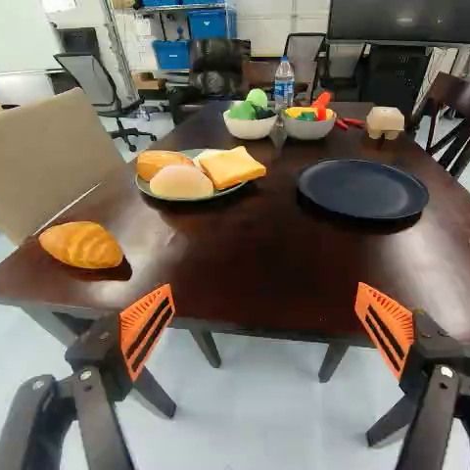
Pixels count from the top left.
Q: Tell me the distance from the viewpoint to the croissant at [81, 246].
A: ~31.1cm
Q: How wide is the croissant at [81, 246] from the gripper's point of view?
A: ~6.8cm
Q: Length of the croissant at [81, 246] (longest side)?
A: ~11.4cm
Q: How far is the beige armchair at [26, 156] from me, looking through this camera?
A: ~57.5cm
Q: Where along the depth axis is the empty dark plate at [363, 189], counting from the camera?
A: ~48.5cm
